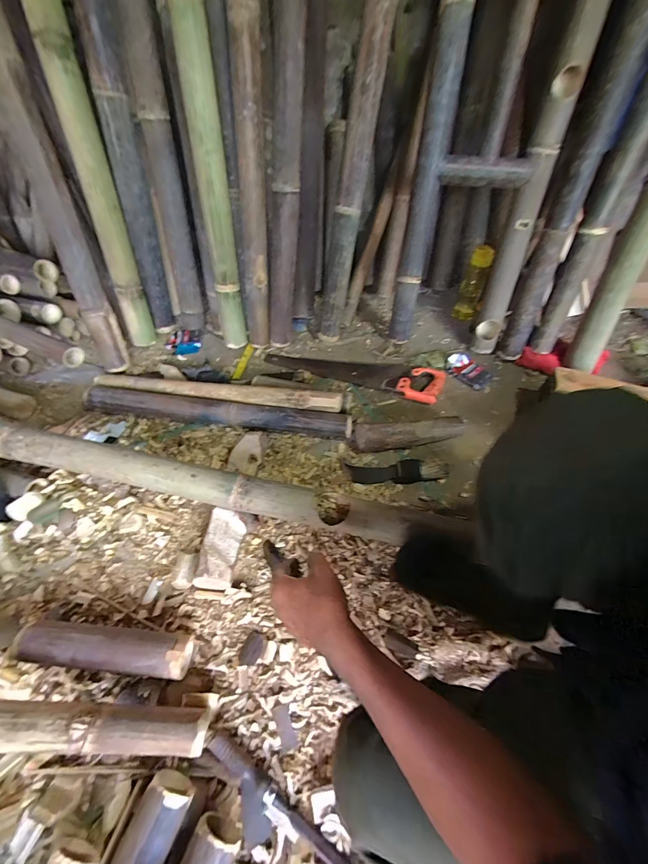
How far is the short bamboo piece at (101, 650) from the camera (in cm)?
55.7
